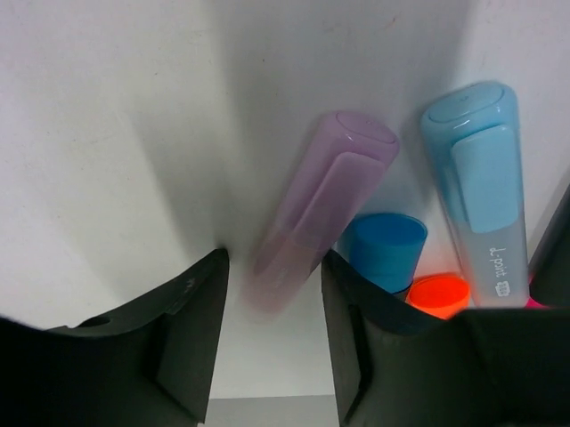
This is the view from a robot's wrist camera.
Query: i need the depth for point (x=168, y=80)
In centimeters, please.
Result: 9.3 centimeters
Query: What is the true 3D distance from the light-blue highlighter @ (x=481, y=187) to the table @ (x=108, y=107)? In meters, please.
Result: 0.109 meters
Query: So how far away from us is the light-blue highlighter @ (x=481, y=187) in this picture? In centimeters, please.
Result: 9.7 centimeters
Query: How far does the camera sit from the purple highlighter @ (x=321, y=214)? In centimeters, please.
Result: 11.4 centimeters
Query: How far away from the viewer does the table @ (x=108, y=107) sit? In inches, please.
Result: 3.9 inches
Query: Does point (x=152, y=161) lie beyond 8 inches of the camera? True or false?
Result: false
